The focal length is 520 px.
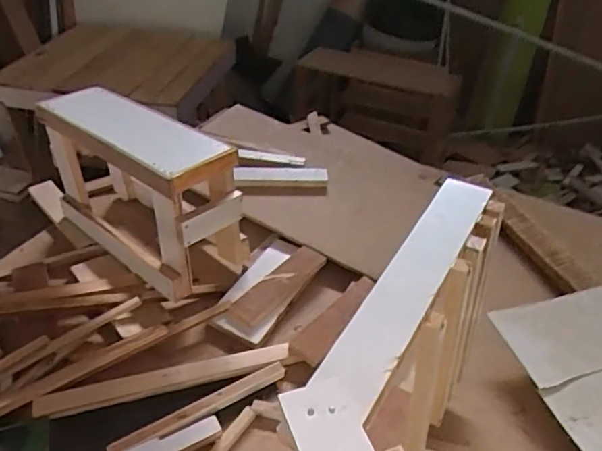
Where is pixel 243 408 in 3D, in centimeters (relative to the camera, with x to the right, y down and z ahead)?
(-7.8, 25.1, 70.7)

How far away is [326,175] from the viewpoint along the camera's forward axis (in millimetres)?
1044

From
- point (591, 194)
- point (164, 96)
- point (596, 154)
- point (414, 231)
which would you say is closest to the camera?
point (414, 231)

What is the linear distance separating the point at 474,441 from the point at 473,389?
7.1cm

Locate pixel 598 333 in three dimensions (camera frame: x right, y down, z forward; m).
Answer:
(0.436, 0.159, 0.754)

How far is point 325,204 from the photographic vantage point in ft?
3.31

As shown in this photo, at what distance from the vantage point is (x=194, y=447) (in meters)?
0.66

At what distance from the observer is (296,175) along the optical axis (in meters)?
1.04

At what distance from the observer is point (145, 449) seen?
25.17 inches

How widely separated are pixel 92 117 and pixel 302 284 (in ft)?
1.65

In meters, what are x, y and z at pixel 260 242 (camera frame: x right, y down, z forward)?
(-0.076, 0.032, 0.953)

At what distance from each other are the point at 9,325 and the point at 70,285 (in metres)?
0.10

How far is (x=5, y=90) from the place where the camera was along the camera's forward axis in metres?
2.02

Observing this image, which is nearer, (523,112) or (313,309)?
(313,309)

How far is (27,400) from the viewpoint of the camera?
2.234 ft

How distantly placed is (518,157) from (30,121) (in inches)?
89.83

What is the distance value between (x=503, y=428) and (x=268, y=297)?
38.8 cm

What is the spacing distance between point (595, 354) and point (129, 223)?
2.862 feet

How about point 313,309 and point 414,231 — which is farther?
point 313,309

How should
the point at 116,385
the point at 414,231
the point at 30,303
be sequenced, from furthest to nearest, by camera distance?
the point at 30,303 > the point at 116,385 > the point at 414,231

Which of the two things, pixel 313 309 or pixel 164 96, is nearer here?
pixel 313 309

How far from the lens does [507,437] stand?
0.68 metres

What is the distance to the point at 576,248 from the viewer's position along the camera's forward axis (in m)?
0.94
